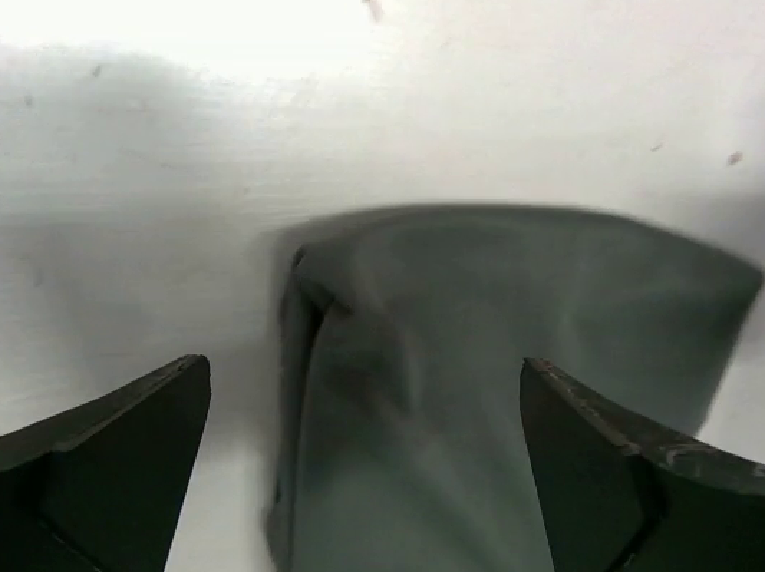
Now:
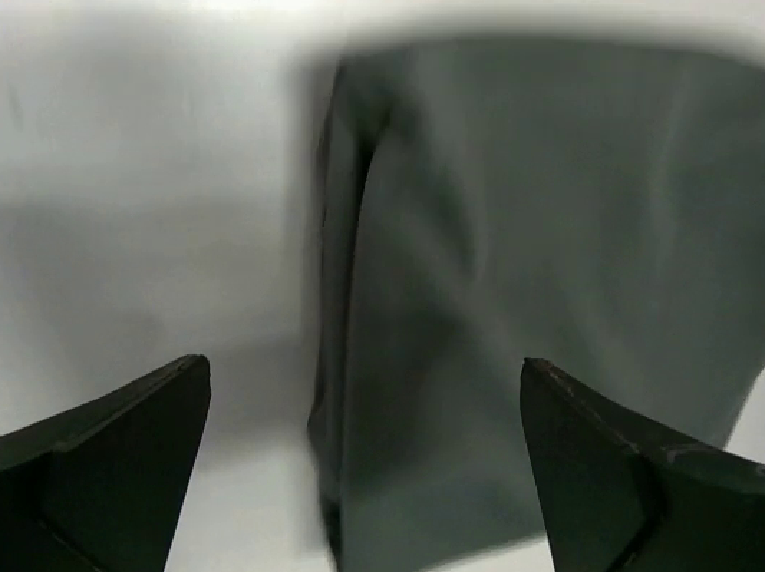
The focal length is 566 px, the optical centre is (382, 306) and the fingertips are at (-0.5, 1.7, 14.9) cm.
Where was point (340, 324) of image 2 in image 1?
[295, 443]
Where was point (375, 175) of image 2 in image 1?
[322, 338]
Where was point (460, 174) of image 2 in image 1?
[395, 326]
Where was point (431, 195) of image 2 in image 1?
[370, 346]
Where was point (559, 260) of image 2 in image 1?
[486, 389]
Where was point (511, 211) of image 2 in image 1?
[441, 353]
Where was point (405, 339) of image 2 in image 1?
[351, 455]
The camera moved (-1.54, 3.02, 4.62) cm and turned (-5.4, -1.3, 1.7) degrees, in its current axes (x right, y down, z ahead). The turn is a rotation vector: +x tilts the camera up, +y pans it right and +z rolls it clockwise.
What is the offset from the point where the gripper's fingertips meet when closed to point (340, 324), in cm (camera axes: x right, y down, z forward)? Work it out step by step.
In image 1: (295, 443)
Lens distortion: small
Without the rotation = (295, 443) rotated by (5.4, 1.3, -1.7) degrees = (313, 390)
Disparity in y = 390 - 324 = 66 px
Pixels from centre = 390 - 306 = 84 px
Depth = (focal length * move down - pixels from centre * move ahead) / disparity = (566 * 3.02 - 84 * 4.62) / 66 = (1709.32 - 388.08) / 66 = 1321.24 / 66 = 20.0 cm
Right of the camera = (x - centre x) * depth / focal length = (340 - 382) * 20.0 / 566 = -1.5 cm
Down from the camera = (y - centre y) * depth / focal length = (324 - 306) * 20.0 / 566 = 0.6 cm
From the fingertips = (right, down, depth) - fingertips = (-1.5, 0.6, 20.0) - (-0.5, 1.7, 14.9) = (-1.0, -1.1, 5.1) cm
Would the fingertips close on that exact spot? no
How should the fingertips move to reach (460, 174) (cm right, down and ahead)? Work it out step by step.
In image 1: (395, 326)
Lens distortion: small
Without the rotation = (395, 326) rotated by (5.4, 1.3, -1.7) degrees = (408, 272)
Disparity in y = 272 - 174 = 98 px
Pixels from centre = 272 - 306 = -34 px
Depth = (focal length * move down - pixels from centre * move ahead) / disparity = (566 * 3.02 - (-34) * 4.62) / 98 = (1709.32 - (-157.08)) / 98 = 1866.4 / 98 = 19.0 cm
Right of the camera = (x - centre x) * depth / focal length = (460 - 382) * 19.0 / 566 = 2.6 cm
Down from the camera = (y - centre y) * depth / focal length = (174 - 306) * 19.0 / 566 = -4.4 cm
From the fingertips = (right, down, depth) - fingertips = (2.6, -4.4, 19.0) - (-0.5, 1.7, 14.9) = (3.1, -6.1, 4.1) cm
Would the fingertips close on that exact spot? no
